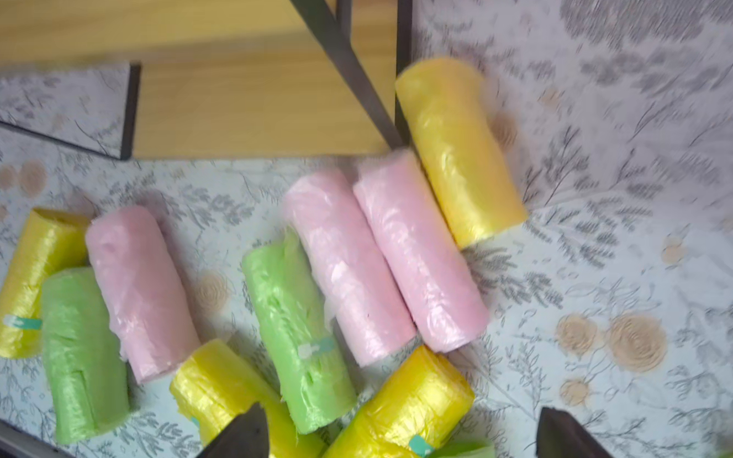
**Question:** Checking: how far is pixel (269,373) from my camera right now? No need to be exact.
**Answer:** ~34 cm.

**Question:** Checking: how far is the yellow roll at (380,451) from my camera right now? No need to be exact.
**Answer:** ~26 cm.

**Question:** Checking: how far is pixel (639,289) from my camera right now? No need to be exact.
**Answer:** ~27 cm.

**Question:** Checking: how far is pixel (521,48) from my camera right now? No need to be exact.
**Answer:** ~31 cm.

